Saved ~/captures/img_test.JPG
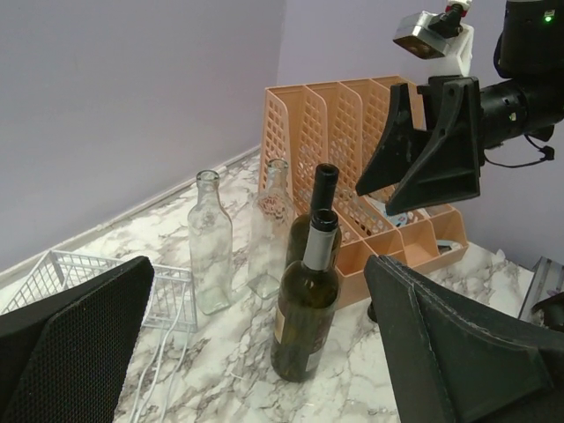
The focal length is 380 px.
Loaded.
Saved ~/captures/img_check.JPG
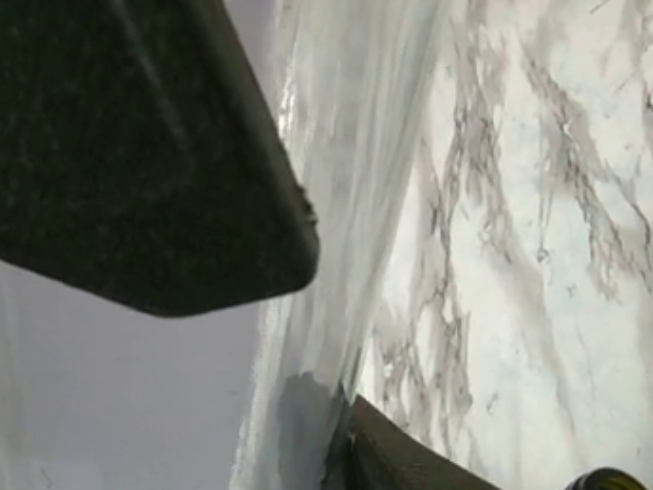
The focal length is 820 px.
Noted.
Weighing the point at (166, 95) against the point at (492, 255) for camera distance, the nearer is the point at (166, 95).
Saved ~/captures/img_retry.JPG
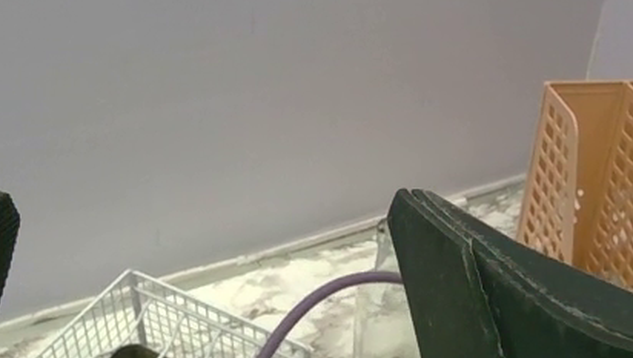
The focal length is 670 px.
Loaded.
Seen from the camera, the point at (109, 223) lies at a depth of 78.3 cm.
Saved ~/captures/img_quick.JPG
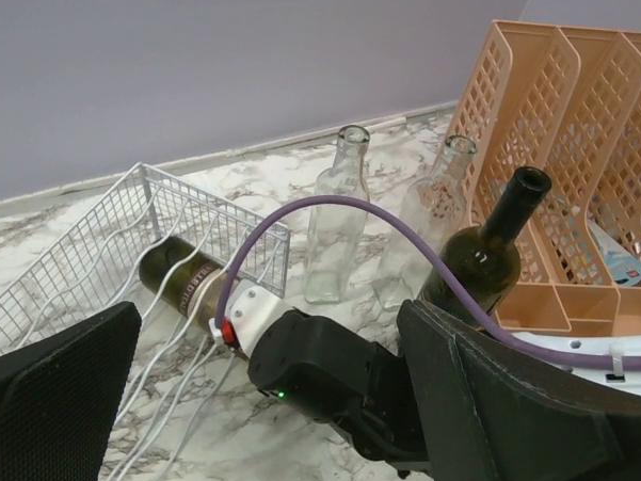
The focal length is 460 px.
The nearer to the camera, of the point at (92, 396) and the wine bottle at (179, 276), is the point at (92, 396).
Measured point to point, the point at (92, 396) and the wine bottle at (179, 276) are 39.7 cm apart.
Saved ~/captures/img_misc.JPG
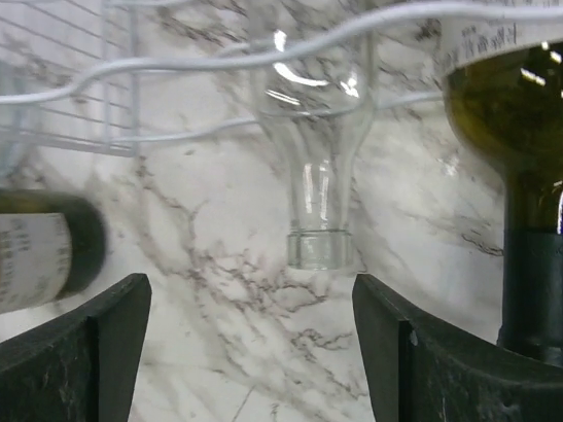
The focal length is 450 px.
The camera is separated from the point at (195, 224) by 27.5 cm.
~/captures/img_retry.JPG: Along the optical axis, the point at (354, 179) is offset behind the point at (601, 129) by 18.5 cm.
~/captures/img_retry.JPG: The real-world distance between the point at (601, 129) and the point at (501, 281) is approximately 69.8 cm.
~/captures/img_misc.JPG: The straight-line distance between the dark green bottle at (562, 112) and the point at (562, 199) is 3.1 cm.
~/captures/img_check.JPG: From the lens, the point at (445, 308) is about 46.5 cm away.
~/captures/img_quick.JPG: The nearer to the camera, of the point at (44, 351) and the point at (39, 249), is the point at (44, 351).
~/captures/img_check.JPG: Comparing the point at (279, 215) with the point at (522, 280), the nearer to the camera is the point at (279, 215).
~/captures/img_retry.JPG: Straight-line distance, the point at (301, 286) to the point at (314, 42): 30.4 cm.
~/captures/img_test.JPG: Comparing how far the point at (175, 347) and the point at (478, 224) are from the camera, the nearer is the point at (175, 347).
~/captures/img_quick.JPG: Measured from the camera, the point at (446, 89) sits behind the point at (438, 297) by 46.5 cm.
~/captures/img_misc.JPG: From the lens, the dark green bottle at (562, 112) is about 15.0 cm away.
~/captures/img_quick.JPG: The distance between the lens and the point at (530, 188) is 36.2 cm.
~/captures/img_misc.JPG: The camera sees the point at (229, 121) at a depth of 26.7 cm.
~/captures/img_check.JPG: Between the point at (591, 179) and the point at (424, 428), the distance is 17.6 cm.
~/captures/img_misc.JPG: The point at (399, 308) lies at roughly 10.9 cm from the camera.
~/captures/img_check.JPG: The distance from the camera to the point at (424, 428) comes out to 47.6 cm.
